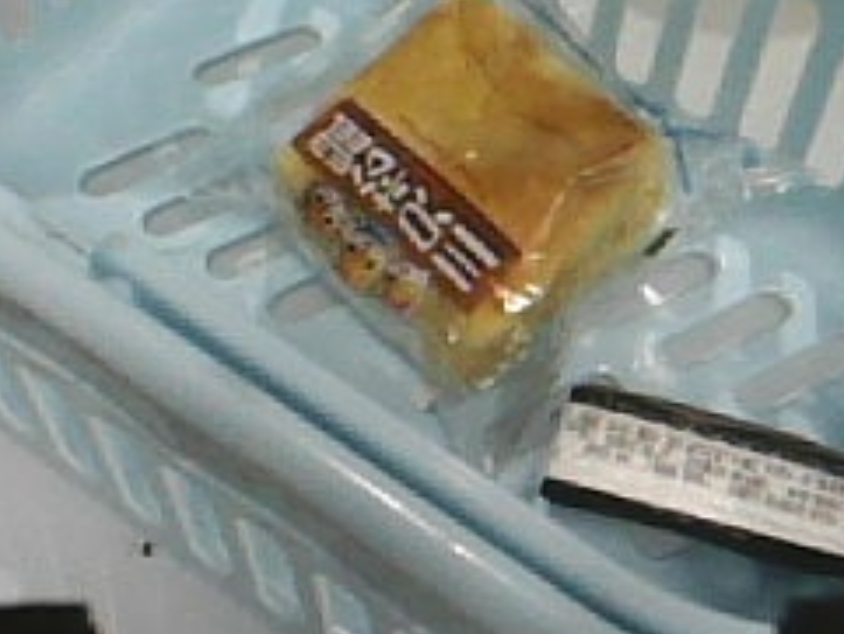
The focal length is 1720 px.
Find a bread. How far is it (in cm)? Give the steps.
Position in the image: (474, 180)
Edge pixels: (364, 296), (586, 73)
Size in pixels = √((586 - 364)² + (296 - 73)²) = 315 px
Actual size ≈ 7.6 cm
Distance from the camera = focal length · actual size / size in pixels = 1720 · 7.6 / 315 = 41.5 cm
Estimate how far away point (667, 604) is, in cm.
20.7
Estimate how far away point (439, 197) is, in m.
0.392
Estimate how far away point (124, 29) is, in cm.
48.9
